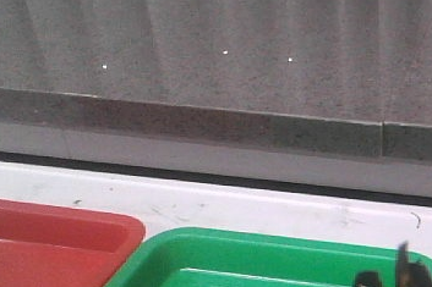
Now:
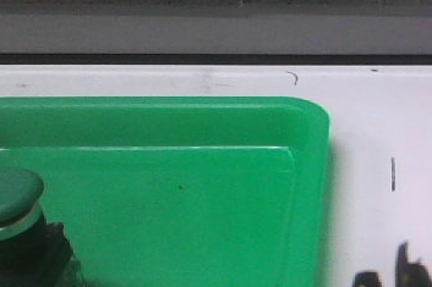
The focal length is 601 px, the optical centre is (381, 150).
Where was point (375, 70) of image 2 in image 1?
out of view
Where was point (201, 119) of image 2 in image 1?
[341, 264]
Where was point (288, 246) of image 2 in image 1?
out of view
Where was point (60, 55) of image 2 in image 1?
[230, 178]
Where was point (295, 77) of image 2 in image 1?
[418, 219]
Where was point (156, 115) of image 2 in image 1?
[306, 257]
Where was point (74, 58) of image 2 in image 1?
[240, 180]
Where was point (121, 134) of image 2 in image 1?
[277, 269]
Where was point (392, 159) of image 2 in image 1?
out of view
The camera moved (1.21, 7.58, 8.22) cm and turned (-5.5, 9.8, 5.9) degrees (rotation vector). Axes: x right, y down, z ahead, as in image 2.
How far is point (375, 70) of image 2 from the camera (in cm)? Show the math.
In image 1: out of view, so can't triangulate
Depth by eye ≈ 52.7 cm
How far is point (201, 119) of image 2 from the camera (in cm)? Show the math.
In image 1: (341, 264)
Lens distortion: small
With the camera's turn undone = (341, 264) rotated by (5.5, -9.8, -5.9) degrees = (246, 216)
Disparity in y = 216 - 119 = 97 px
Pixels from centre = 216 - 150 = 66 px
Depth = (focal length · move down - pixels from centre · move ahead) / disparity = (601 · 7.58 - 66 · 8.22) / 97 = (4555.58 - 542.52) / 97 = 4013.06 / 97 = 41.4 cm
